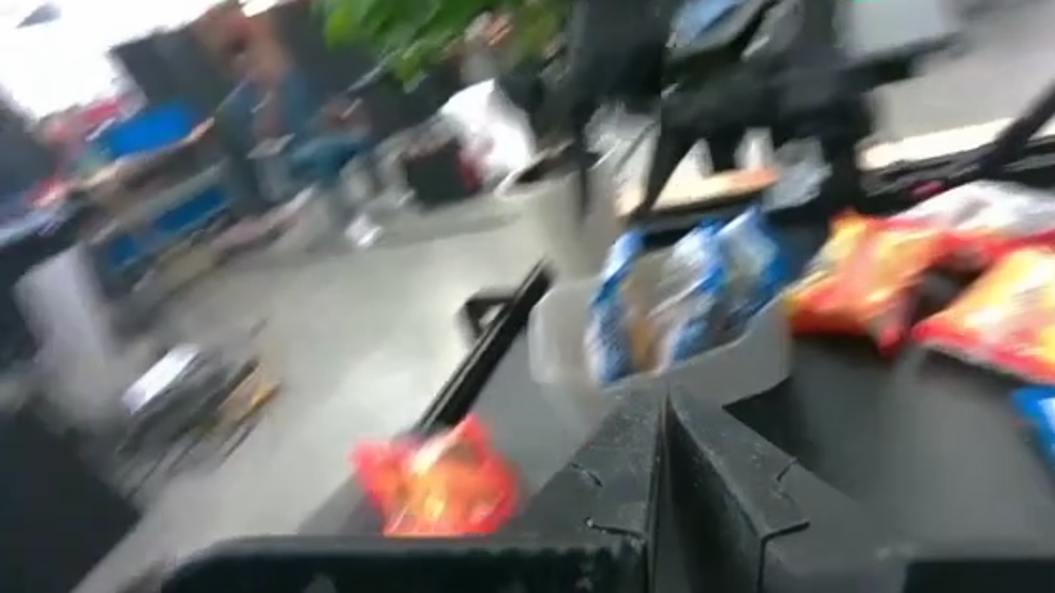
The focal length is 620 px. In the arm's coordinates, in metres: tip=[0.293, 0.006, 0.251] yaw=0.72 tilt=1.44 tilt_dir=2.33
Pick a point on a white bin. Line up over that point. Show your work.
White bin: pixel (741, 370)
Spot straight below the gripper: below the image
Offset right in the image ≈ 0.032 m
Offset up in the image ≈ 0.298 m
Image right, in the arm's axes = (cos(yaw), sin(yaw)) = (cos(0.72), sin(0.72)) = (0.752, 0.659)
Image up, in the arm's axes = (-sin(yaw), cos(yaw)) = (-0.659, 0.752)
Move = offset right × image right + offset up × image up = 0.032 × (0.752, 0.659) + 0.298 × (-0.659, 0.752) = (-0.172, 0.245) m
Goal = tip + move = (0.293, 0.006) + (-0.172, 0.245) = (0.121, 0.251) m
Distance to move = √((-0.172)² + 0.245²) = 0.299 m
Lined up before moving (within 0.02 m)? 0.299 ≥ 0.02, so no
